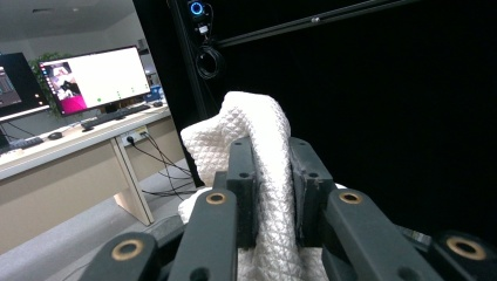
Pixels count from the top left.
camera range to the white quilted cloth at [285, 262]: 7.9 cm
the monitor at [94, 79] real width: 34.1 cm
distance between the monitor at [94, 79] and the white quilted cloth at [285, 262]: 199.7 cm
